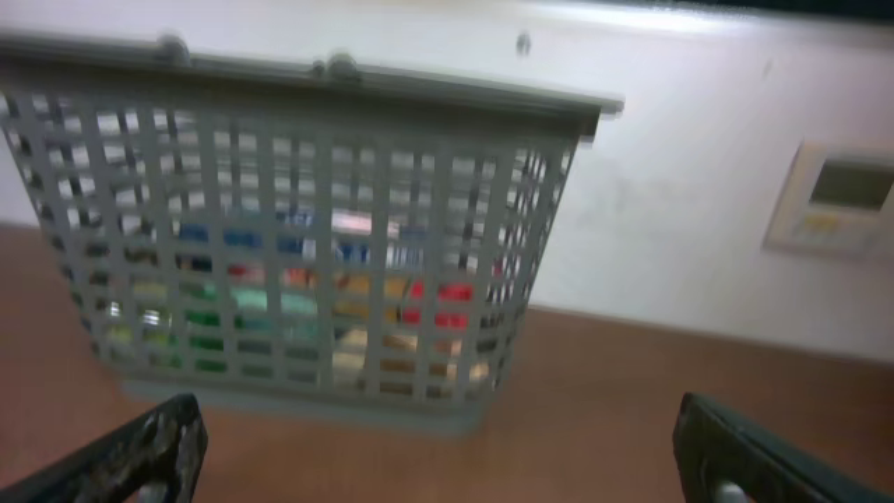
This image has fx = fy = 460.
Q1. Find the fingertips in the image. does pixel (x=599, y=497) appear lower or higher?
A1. lower

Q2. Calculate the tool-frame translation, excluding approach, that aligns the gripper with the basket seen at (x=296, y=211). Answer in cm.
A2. 9.6 to the left / 2.7 down

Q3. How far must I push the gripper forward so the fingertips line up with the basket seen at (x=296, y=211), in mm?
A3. 204

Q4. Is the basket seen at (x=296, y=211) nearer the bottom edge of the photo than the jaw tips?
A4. no

